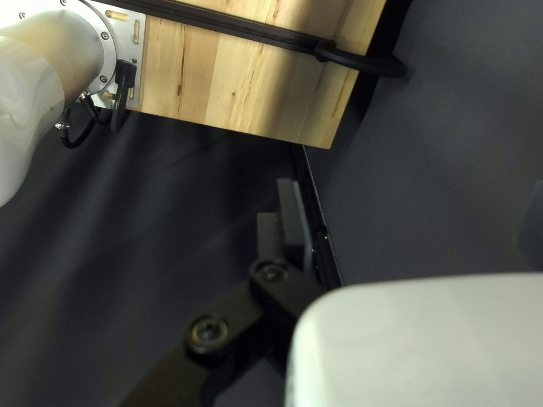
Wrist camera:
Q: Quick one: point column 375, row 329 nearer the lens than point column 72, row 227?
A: yes
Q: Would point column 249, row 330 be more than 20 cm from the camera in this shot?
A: no
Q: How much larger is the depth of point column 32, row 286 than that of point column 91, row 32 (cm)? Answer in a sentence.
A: Point column 32, row 286 sits 10.6 cm further back.
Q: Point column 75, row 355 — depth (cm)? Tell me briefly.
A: 51.6 cm from the camera.
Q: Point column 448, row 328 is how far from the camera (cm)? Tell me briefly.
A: Depth: 7.1 cm.
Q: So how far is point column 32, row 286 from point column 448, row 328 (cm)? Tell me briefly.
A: Around 63.1 cm, point to point.
